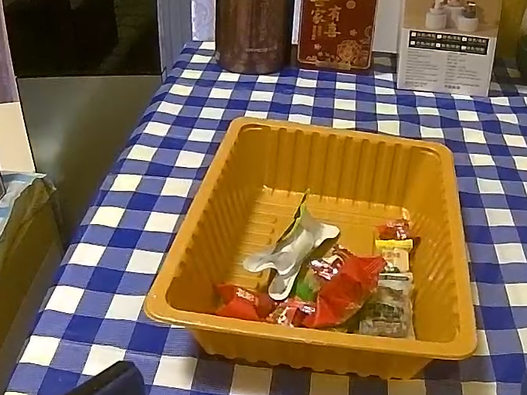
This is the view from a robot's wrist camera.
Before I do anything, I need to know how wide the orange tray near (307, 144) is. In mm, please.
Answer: 217 millimeters.
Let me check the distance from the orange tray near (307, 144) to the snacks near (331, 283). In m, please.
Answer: 0.185 meters.
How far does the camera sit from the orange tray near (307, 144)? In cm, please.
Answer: 56.1 centimeters.
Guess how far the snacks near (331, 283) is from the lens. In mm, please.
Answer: 423 millimeters.
